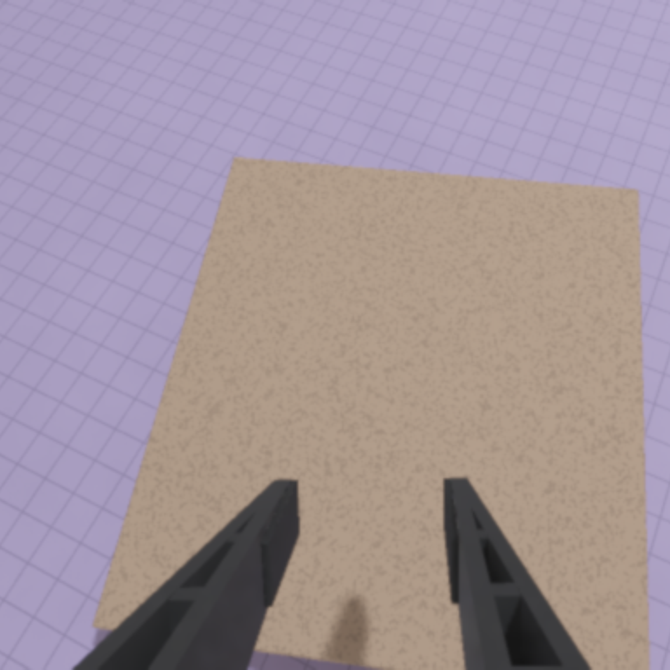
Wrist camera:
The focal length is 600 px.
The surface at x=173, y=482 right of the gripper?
No
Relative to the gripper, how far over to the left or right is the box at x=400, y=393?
0.2 inches right
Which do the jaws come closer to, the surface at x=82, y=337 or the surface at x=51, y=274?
The surface at x=82, y=337
